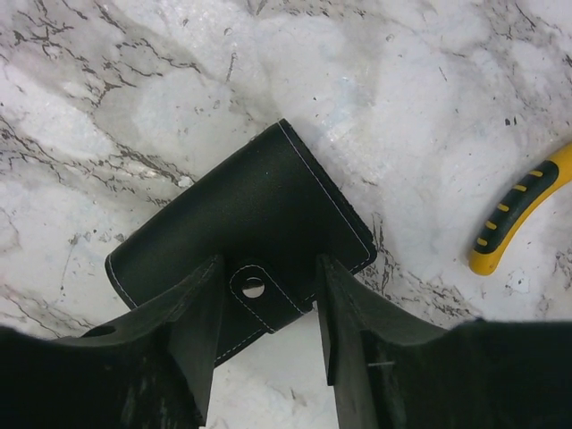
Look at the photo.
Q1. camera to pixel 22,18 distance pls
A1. 0.149 m or so.

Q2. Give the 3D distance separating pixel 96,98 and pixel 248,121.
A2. Somewhere around 0.069 m.

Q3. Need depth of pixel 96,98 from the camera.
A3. Pixel 96,98 sits about 0.158 m away.

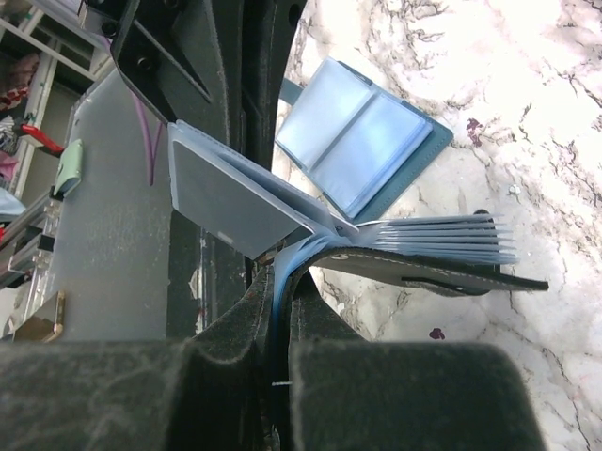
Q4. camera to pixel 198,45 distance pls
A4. 0.144 m or so.

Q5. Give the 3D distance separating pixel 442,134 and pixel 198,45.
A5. Somewhere around 0.197 m.

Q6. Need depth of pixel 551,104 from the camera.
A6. Pixel 551,104 sits about 0.239 m away.

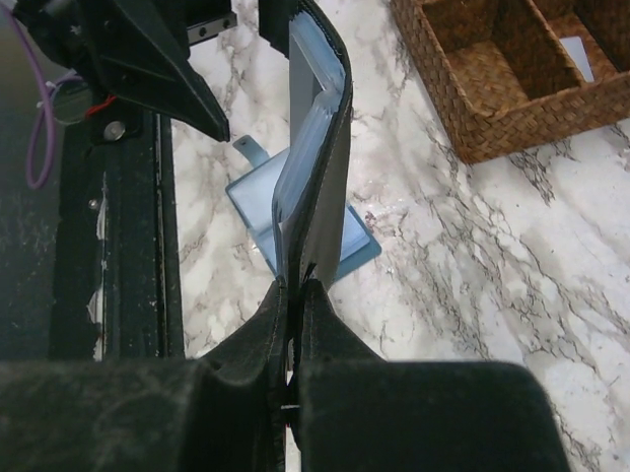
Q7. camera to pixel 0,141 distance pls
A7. 0.549 m or so.

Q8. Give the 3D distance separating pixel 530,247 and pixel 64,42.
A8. Somewhere around 0.521 m.

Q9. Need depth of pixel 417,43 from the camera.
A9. Pixel 417,43 sits about 0.426 m away.

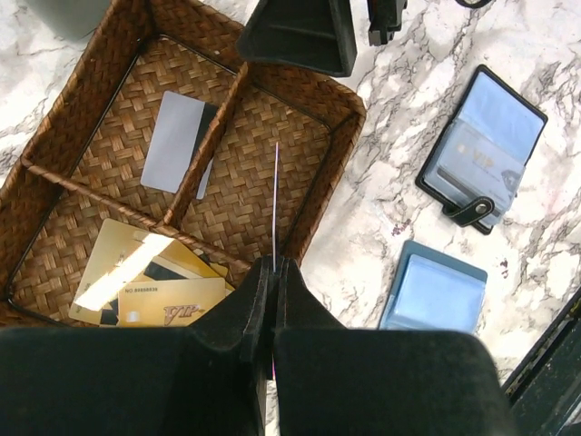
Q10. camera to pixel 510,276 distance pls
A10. 0.390 m or so.

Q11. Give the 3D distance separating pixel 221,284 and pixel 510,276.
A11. Somewhere around 0.313 m.

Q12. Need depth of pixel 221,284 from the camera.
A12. Pixel 221,284 sits about 0.310 m away.

